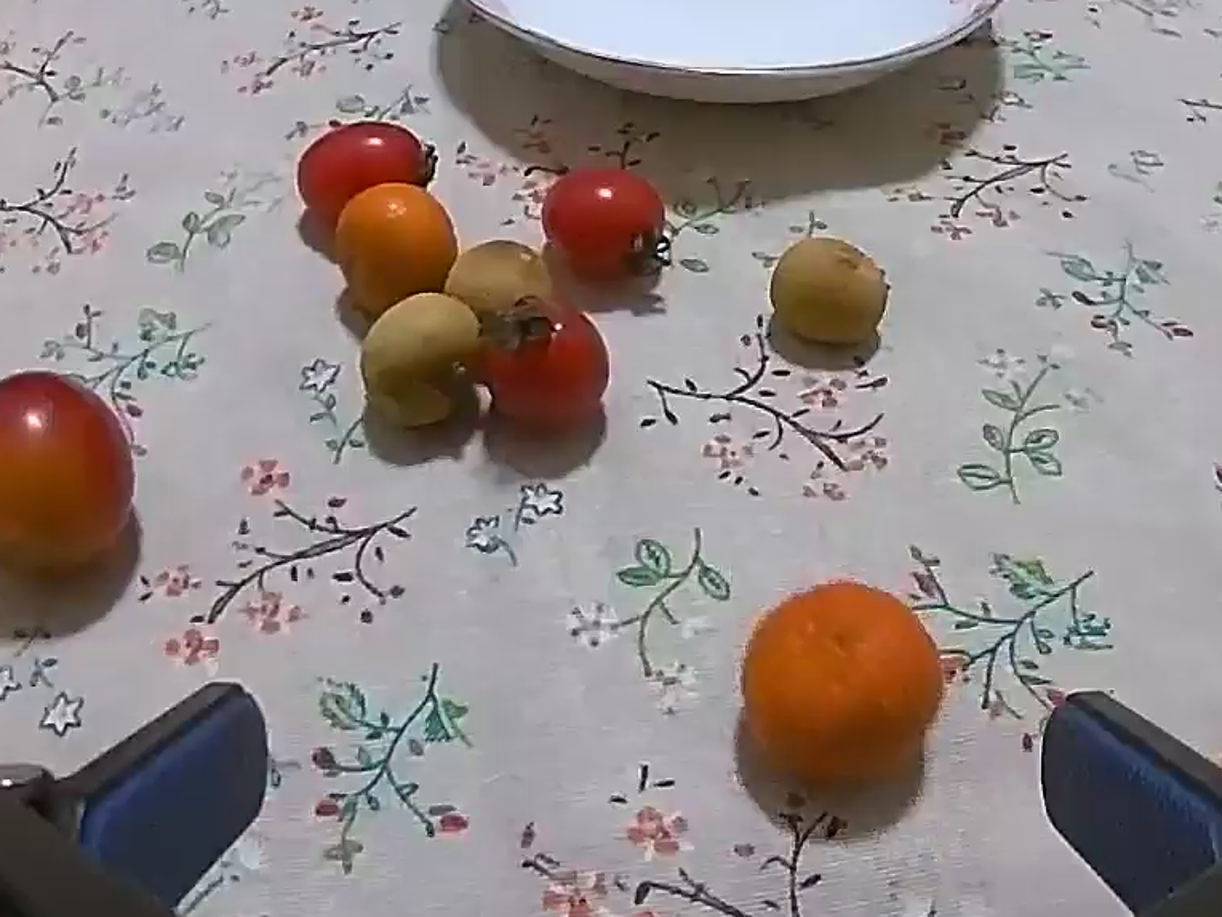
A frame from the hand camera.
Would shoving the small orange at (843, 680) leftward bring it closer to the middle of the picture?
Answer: yes
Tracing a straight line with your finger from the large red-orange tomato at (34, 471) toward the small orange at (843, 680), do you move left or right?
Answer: right
